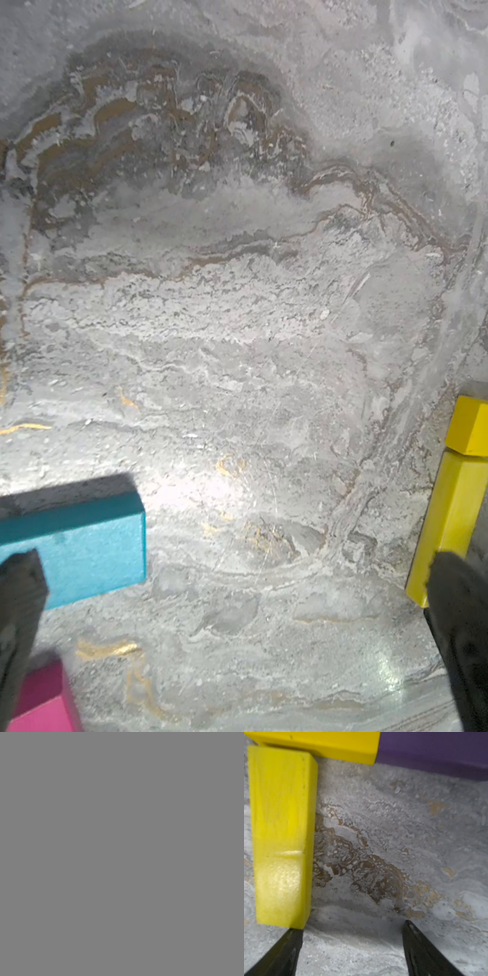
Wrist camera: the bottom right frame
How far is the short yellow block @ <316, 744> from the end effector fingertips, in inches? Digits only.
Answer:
4.0
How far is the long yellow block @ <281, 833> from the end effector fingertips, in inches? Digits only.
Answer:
2.9
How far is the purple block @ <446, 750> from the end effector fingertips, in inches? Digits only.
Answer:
4.2
